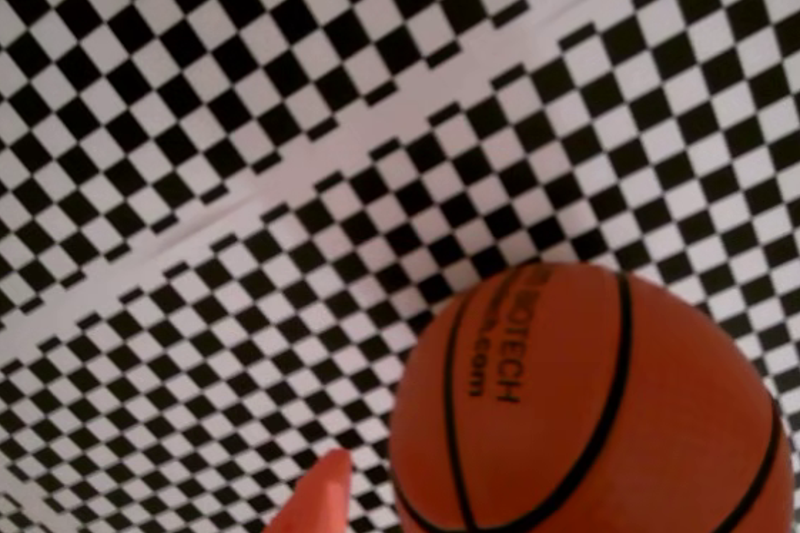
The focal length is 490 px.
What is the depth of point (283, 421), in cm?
11.8
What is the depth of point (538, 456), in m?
0.056
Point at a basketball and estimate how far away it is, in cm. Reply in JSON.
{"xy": [589, 421], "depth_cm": 5.6}
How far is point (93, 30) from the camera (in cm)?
8.7
